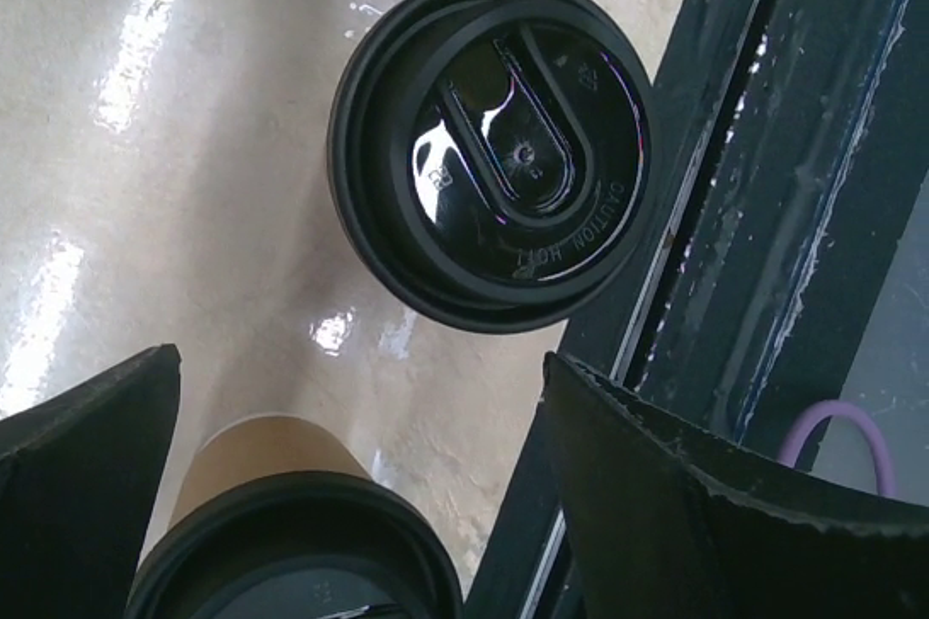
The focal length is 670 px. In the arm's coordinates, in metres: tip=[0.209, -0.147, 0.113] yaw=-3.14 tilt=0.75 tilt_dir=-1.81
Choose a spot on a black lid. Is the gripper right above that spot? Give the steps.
Black lid: at (492, 131)
Spot straight below the gripper: (309, 290)
Offset right in the picture ≈ 0.032 m
Offset up in the picture ≈ 0.053 m
Picture right, in the arm's axes = (cos(yaw), sin(yaw)) = (cos(-3.14), sin(-3.14)) = (-1.000, -0.002)
Picture up, in the arm's axes = (-sin(yaw), cos(yaw)) = (0.002, -1.000)
Move = offset right × picture right + offset up × picture up = 0.032 × (-1.000, -0.002) + 0.053 × (0.002, -1.000) = (-0.032, -0.053) m
Target = tip + move = (0.209, -0.147) + (-0.032, -0.053) = (0.177, -0.200) m
Length of the move = √((-0.032)² + (-0.053)²) = 0.062 m
Lined up (within 0.02 m)? 0.062 ≥ 0.02, so no
